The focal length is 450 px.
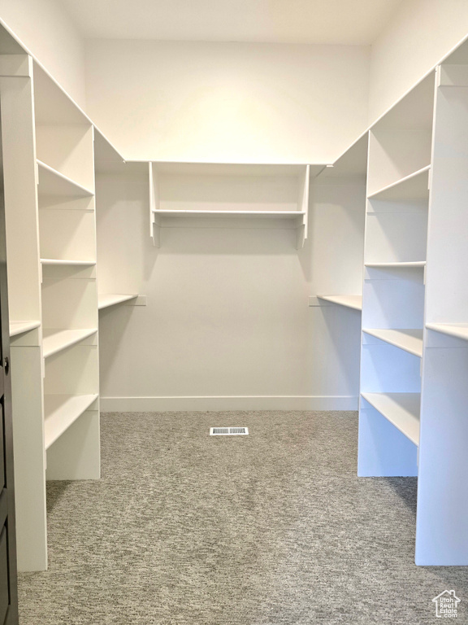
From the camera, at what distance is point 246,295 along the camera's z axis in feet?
12.2

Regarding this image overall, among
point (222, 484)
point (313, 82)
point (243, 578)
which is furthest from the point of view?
point (313, 82)

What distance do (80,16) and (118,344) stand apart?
7.76 feet

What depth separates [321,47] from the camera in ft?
11.4

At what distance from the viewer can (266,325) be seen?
3.73m

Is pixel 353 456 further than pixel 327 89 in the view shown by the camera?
No

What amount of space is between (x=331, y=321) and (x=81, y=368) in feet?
6.79

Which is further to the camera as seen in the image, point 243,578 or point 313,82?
point 313,82

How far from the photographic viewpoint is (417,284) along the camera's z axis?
2.48 m

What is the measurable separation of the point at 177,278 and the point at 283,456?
1640 mm

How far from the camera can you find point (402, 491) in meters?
2.41

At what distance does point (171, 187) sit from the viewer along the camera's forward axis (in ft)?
11.6

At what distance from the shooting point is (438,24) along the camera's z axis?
2.46m

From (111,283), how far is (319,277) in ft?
5.55

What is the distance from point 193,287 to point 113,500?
1.84 meters

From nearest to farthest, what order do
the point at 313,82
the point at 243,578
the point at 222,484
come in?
the point at 243,578
the point at 222,484
the point at 313,82

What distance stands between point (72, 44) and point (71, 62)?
0.46 feet

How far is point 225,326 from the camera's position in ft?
12.3

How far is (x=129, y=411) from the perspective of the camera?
3.71 meters

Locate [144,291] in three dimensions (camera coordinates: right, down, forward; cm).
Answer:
(-73, -17, 367)

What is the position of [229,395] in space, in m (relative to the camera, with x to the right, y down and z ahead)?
(-0.04, 0.69, 3.77)

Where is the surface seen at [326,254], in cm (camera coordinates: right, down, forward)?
(76, -48, 370)

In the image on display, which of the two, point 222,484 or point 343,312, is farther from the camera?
point 343,312
